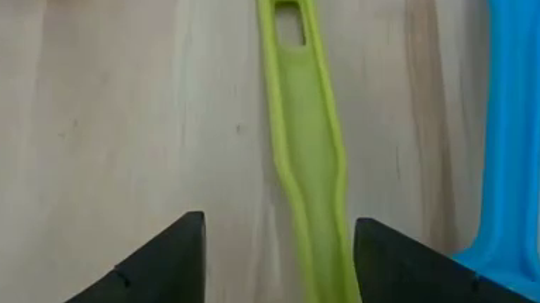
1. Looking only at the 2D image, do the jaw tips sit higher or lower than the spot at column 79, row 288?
Higher.
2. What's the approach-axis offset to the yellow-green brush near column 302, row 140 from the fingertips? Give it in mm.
About 35 millimetres.
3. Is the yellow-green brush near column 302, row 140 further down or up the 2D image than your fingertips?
Up.
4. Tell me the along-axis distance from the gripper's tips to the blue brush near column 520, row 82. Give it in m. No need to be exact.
About 0.04 metres.
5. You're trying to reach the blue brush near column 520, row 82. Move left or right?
Right.
